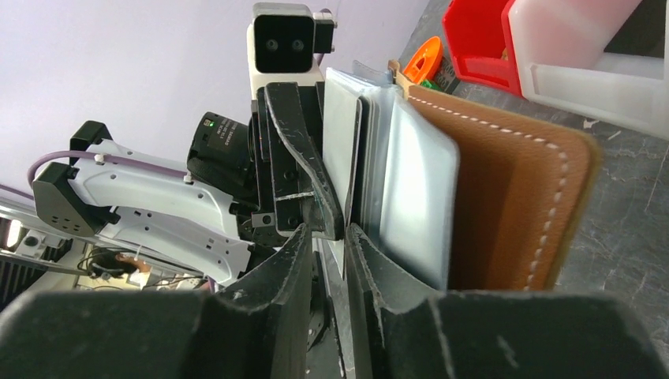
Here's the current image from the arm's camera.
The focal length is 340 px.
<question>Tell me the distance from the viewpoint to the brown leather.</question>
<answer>8.8 cm</answer>
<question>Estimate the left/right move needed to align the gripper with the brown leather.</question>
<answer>5.3 cm right</answer>
